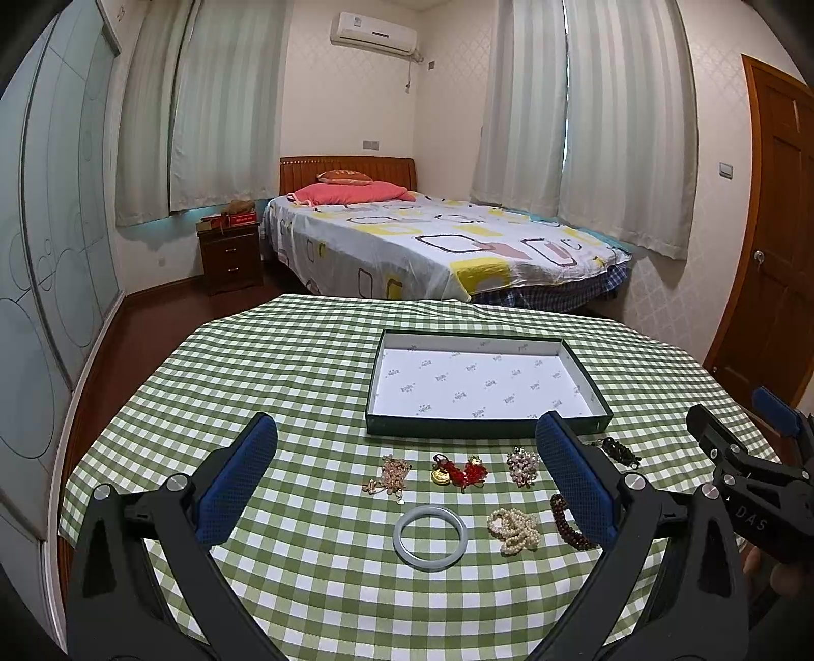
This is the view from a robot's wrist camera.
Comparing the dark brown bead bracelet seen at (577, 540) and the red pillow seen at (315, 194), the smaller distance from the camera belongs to the dark brown bead bracelet.
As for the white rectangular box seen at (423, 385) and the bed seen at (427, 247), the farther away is the bed.
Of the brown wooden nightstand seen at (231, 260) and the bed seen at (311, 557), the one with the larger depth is the brown wooden nightstand.
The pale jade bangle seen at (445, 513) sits 0.267m from the camera.
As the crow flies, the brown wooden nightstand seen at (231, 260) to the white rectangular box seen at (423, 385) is 2.043m.
